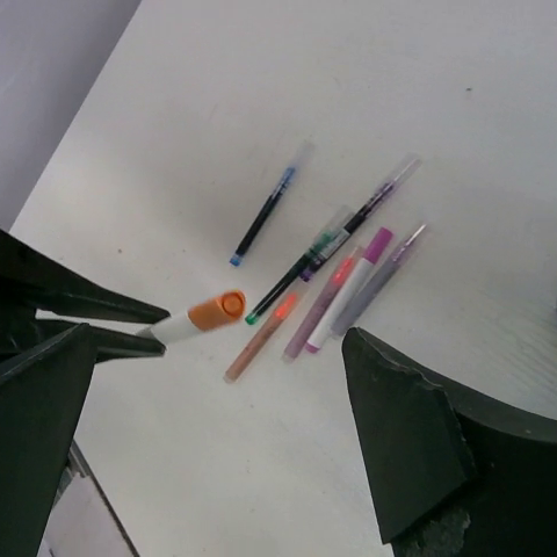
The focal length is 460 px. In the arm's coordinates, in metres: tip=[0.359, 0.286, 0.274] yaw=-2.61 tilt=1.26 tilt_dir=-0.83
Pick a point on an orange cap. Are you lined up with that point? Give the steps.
Orange cap: at (217, 309)
Spot straight below the gripper: (406, 389)
Offset right in the picture ≈ -0.017 m
Offset up in the picture ≈ 0.016 m
Picture right, in the arm's axes = (cos(yaw), sin(yaw)) = (cos(-2.61), sin(-2.61)) = (-0.862, -0.507)
Picture up, in the arm's axes = (-sin(yaw), cos(yaw)) = (0.507, -0.862)
Move = offset right · picture right + offset up · picture up = -0.017 · (-0.862, -0.507) + 0.016 · (0.507, -0.862) = (0.023, -0.005) m
New position = tip + move = (0.359, 0.286) + (0.023, -0.005) = (0.382, 0.281) m
Length of the move = √(0.023² + (-0.005)²) = 0.024 m
Lined up (within 0.02 m)? 0.024 ≥ 0.02, so no
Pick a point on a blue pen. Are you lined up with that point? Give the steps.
Blue pen: at (267, 214)
Spot straight below the gripper: (406, 389)
Offset right in the picture ≈ -0.114 m
Offset up in the picture ≈ 0.174 m
Picture right, in the arm's axes = (cos(yaw), sin(yaw)) = (cos(-2.61), sin(-2.61)) = (-0.862, -0.507)
Picture up, in the arm's axes = (-sin(yaw), cos(yaw)) = (0.507, -0.862)
Move = offset right · picture right + offset up · picture up = -0.114 · (-0.862, -0.507) + 0.174 · (0.507, -0.862) = (0.186, -0.092) m
New position = tip + move = (0.359, 0.286) + (0.186, -0.092) = (0.545, 0.194) m
Length of the move = √(0.186² + (-0.092)²) = 0.208 m
Lined up (within 0.02 m)? 0.208 ≥ 0.02, so no
